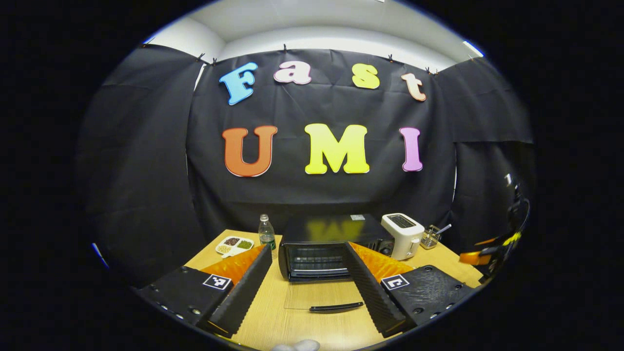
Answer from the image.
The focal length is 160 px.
If I'm looking through this camera, how far away is the spot at pixel (x=348, y=205)?
Around 727 mm.
The spot at pixel (x=389, y=120) from the spot at pixel (x=348, y=205), distance?
~575 mm
Could you estimate how far the spot at pixel (x=397, y=222) is from the camera?
506 mm, roughly.
